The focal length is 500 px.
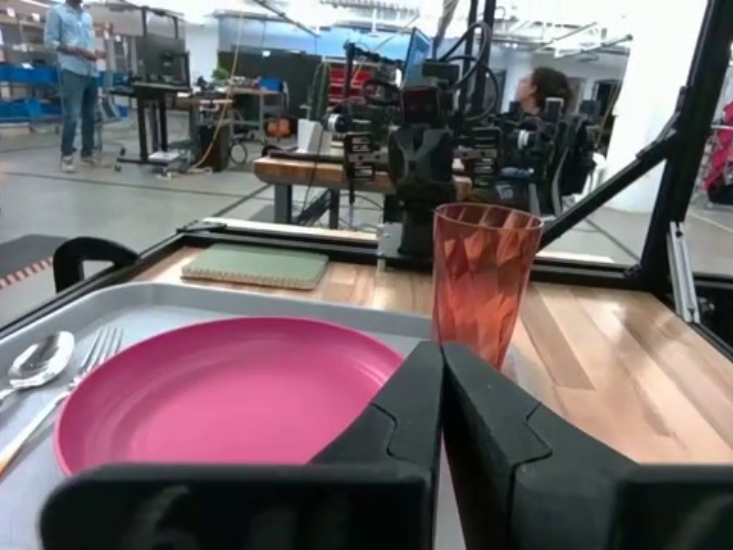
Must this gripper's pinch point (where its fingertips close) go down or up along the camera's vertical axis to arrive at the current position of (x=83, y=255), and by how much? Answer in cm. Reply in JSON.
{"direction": "up", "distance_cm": 4.3}

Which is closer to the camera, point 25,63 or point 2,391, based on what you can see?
point 2,391

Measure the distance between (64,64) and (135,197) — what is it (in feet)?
5.330

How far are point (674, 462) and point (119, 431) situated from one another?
0.411 metres

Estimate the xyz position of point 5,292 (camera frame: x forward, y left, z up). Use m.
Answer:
(2.609, 1.824, -0.090)

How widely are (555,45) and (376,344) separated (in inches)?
201.35

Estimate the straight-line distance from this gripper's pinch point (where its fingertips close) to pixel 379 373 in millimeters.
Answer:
328

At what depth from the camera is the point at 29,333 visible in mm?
458

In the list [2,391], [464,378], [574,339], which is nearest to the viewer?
[464,378]

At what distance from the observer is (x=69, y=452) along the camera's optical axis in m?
0.307

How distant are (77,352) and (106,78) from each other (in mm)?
5654

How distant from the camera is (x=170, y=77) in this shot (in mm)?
5176

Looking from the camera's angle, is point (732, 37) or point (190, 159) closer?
point (732, 37)

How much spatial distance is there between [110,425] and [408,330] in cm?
29.5

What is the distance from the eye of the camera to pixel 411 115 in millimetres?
576

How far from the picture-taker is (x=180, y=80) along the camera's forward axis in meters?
5.201

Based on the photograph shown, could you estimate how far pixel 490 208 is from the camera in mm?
438

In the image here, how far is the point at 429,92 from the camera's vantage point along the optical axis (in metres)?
0.566

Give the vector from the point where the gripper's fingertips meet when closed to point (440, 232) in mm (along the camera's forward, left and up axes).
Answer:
(292, -43, 54)

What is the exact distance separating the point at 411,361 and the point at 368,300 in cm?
54.2

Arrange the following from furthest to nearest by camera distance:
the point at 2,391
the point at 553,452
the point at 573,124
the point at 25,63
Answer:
the point at 25,63
the point at 573,124
the point at 2,391
the point at 553,452

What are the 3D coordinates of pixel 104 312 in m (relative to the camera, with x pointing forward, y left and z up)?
(0.539, 0.276, -0.040)

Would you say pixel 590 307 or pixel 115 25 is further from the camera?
pixel 115 25

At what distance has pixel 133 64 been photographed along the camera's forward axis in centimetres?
514.9

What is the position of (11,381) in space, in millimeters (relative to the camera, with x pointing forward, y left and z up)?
(417, 287, -86)

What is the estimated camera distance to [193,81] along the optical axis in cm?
529.1

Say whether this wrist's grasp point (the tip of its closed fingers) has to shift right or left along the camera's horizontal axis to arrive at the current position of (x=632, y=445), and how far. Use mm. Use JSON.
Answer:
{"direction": "right", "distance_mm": 196}
